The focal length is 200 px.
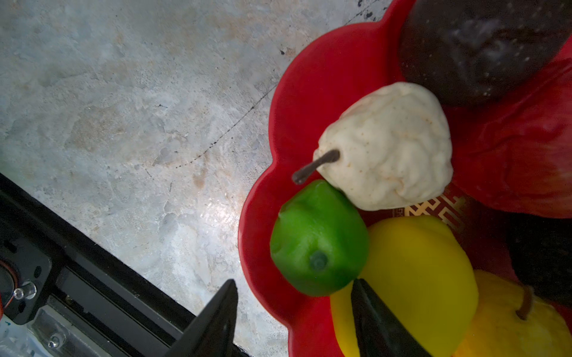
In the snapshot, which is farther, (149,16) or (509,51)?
(149,16)

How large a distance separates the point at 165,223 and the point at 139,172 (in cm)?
4.8

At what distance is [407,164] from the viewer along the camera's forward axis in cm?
8.4

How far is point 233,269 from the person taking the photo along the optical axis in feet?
0.55

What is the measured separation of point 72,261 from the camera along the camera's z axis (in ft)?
0.61

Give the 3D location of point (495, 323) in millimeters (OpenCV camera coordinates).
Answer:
(98, 68, 98)

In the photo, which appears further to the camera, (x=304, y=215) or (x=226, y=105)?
(x=226, y=105)

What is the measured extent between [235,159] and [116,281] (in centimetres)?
15.1

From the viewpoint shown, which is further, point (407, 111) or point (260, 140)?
point (260, 140)

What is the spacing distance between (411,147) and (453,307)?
0.234 feet

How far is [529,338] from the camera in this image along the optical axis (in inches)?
3.51

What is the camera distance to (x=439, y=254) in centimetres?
9.7

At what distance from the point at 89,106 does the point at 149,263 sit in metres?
0.14

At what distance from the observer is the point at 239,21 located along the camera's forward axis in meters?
0.16

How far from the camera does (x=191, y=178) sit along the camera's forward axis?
0.17m

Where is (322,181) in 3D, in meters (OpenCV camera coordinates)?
(0.014, 0.003, 0.099)

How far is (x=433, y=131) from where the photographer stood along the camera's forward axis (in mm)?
88

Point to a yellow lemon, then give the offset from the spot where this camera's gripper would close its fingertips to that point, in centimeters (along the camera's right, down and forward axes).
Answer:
(418,272), offset (5.9, -0.8, 0.0)

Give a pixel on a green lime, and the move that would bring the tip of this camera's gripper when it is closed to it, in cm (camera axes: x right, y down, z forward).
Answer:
[318, 240], offset (1.1, -2.7, -1.6)
